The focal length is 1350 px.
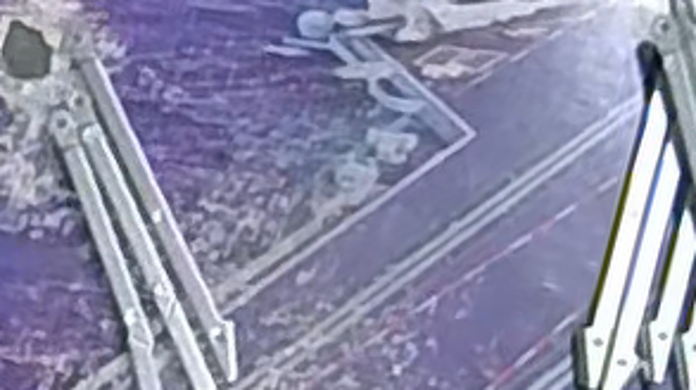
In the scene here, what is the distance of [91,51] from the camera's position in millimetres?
318

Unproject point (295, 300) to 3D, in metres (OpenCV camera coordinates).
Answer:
(-0.012, 0.024, 0.303)

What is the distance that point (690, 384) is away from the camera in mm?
297

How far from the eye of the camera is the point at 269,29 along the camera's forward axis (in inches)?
12.71

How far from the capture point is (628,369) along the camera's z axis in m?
0.295

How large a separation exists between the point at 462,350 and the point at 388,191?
0.040 metres

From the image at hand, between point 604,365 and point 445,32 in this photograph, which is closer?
point 604,365

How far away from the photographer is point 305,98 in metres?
0.318

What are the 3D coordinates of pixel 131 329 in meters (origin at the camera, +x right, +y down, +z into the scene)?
(-0.048, 0.029, 0.298)

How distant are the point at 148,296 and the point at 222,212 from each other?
0.083 ft

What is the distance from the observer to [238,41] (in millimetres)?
321

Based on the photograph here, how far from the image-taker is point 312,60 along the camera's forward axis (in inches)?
12.63

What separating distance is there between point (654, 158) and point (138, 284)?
0.397ft

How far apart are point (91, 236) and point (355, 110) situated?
2.65 inches

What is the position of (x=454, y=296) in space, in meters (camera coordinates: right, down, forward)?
(0.024, 0.023, 0.304)

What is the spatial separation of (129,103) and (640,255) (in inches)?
4.81

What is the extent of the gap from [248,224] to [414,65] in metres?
0.055

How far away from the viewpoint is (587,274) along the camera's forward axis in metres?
0.305

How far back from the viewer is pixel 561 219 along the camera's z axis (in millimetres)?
310
